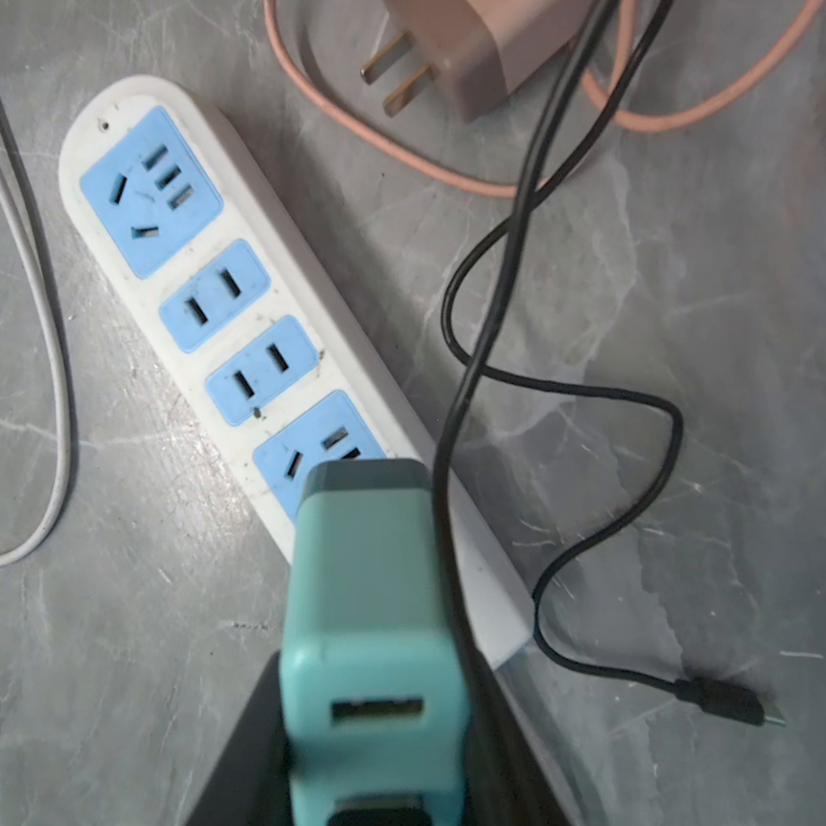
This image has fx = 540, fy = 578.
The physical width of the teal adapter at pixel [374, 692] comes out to two centimetres.
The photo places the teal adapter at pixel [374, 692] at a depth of seven centimetres.
